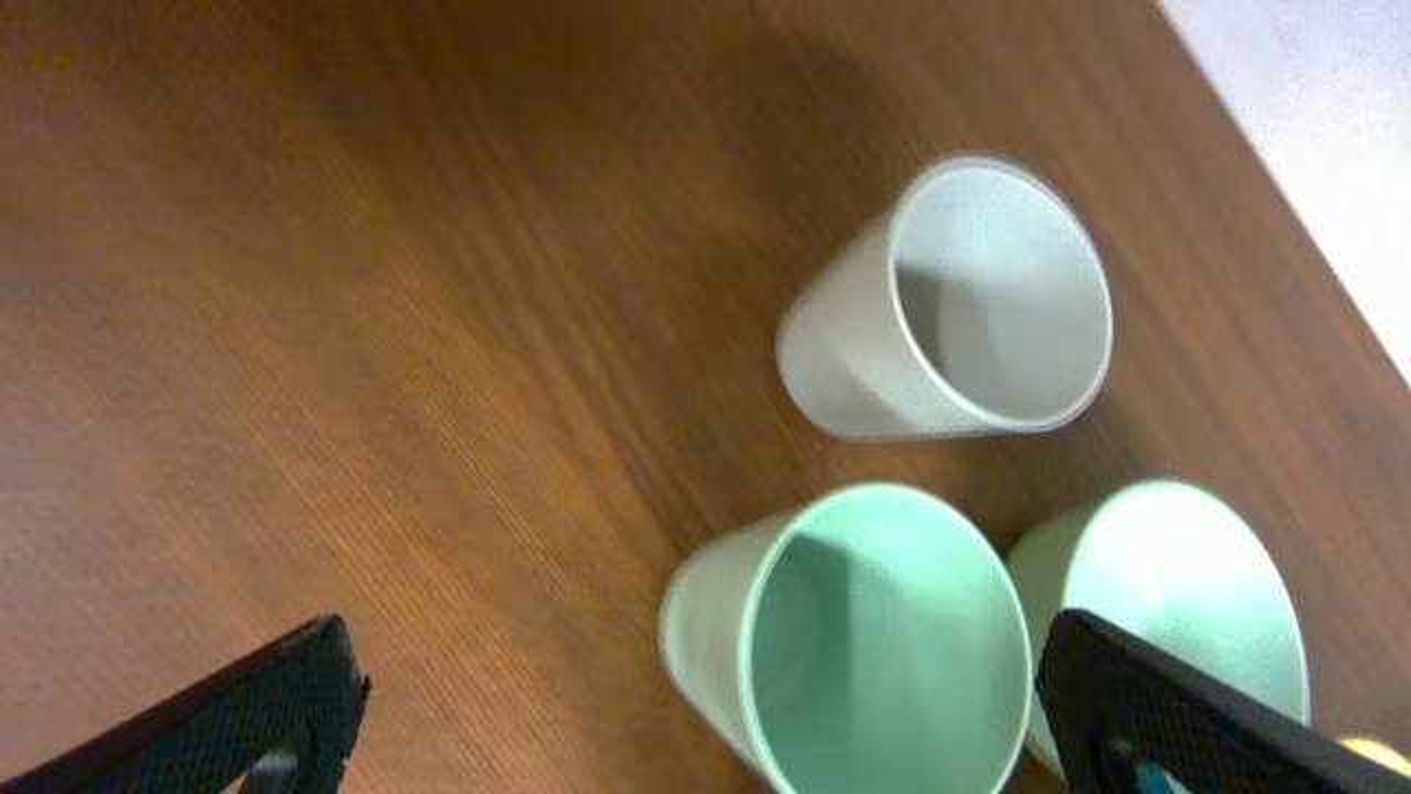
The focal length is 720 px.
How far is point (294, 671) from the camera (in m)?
0.08
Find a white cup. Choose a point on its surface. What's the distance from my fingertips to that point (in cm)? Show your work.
Where the fingertips would meet: at (701, 652), depth ≈ 9.5 cm
White cup: at (1154, 559), depth ≈ 29.3 cm
Forward = object depth - fingertip depth = 29.3 - 9.5 = 19.8 cm
Right of the fingertips ≈ 18.5 cm
Down from the fingertips ≈ 3.3 cm
Straight-line distance = √(forward² + right² + down²) = √(19.8² + 18.5² + 3.3²) = 27.3 cm
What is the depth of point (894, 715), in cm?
19.2
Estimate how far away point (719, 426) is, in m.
0.25
